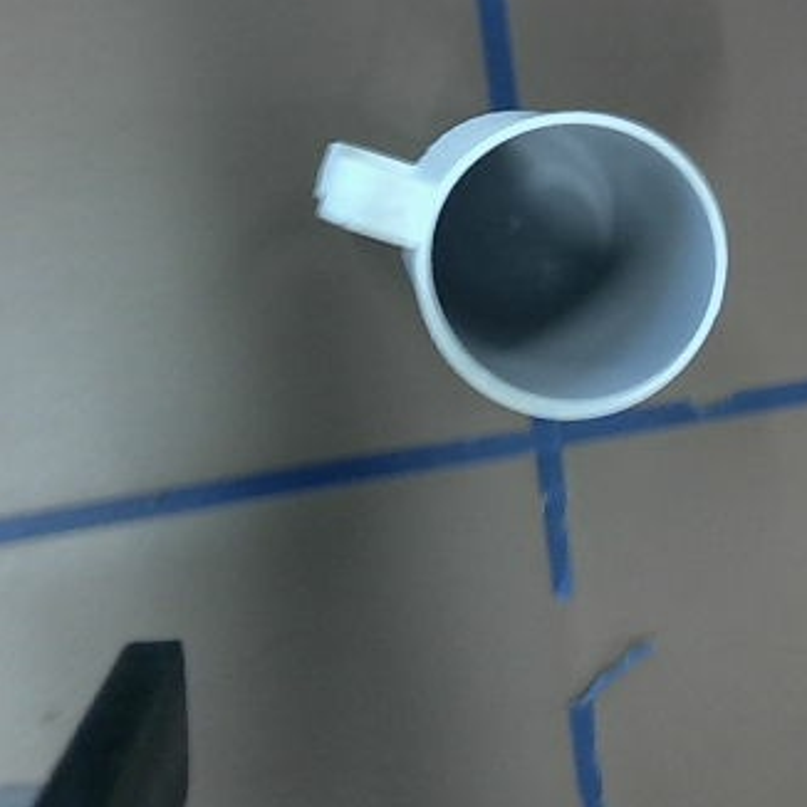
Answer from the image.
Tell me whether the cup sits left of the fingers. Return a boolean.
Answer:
false
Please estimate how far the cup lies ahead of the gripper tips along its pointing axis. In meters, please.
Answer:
0.243 meters
